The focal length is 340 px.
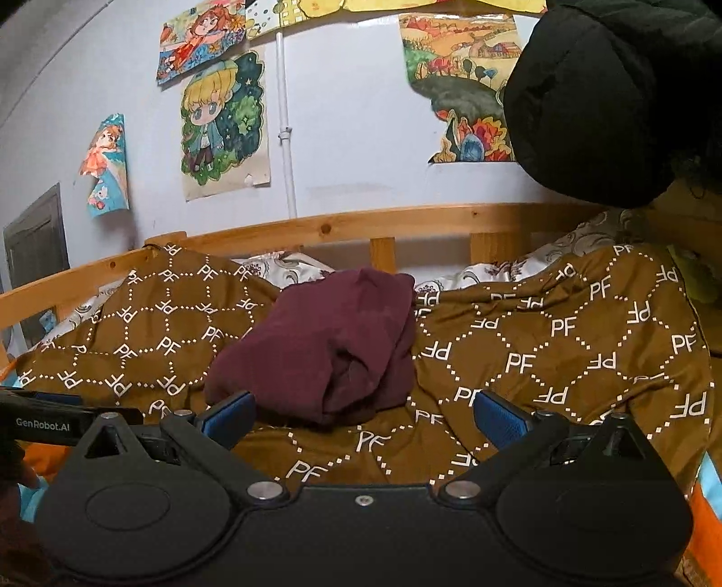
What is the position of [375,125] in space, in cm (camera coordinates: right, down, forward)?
(2.3, -38.0, 62.1)

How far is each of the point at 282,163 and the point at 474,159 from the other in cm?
41.0

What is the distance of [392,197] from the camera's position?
0.662 m

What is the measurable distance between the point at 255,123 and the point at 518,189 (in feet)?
1.958

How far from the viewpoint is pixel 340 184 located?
0.673 metres

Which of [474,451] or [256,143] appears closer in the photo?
[474,451]

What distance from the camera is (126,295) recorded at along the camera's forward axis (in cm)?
44.9

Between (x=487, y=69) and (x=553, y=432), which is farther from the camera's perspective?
(x=487, y=69)

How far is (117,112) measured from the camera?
0.709 meters

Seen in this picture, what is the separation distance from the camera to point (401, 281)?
0.402m

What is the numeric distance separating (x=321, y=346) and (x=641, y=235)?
0.481 meters

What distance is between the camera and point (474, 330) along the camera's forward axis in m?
0.394

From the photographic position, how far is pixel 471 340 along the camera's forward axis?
15.16 inches

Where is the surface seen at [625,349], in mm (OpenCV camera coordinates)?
(269, 42, 269)

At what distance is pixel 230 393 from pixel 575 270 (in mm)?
429

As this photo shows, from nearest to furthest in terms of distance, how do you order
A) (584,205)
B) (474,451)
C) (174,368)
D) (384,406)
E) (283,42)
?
(474,451), (384,406), (174,368), (584,205), (283,42)

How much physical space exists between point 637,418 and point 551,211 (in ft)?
1.504

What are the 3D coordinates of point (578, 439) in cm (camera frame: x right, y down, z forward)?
(5.8, 3.5, 7.3)

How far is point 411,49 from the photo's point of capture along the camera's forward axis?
1.792 ft

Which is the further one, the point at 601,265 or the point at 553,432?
the point at 601,265

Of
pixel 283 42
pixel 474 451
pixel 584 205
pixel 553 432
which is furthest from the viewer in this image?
pixel 283 42

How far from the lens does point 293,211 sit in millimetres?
710

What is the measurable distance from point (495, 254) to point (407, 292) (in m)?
0.289
